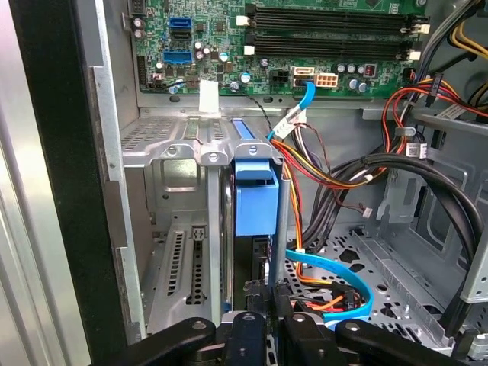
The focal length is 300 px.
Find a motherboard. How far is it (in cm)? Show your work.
Location: (261, 47)
Edges: (133, 48), (418, 48)
Size in the image = 418 - 133 = 285 px
Physical size ≈ 24.3 cm
Depth = focal length · physical size / size in the image = 300 · 24.3 / 285 = 25.6 cm
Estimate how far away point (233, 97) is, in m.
0.277
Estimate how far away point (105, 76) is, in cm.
11.4
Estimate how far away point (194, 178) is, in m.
0.312
